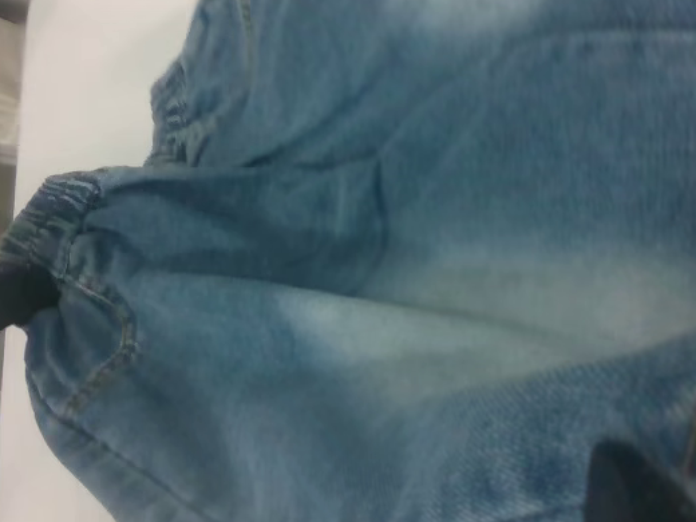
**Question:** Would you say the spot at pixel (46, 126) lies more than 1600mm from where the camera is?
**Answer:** No

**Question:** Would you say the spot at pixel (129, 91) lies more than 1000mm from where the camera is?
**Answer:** No

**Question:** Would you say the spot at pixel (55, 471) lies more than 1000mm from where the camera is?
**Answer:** No

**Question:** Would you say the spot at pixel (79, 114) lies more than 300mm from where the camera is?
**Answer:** Yes

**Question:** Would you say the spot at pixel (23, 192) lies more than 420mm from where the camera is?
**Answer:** Yes

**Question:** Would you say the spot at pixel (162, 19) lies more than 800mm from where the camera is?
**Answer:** No

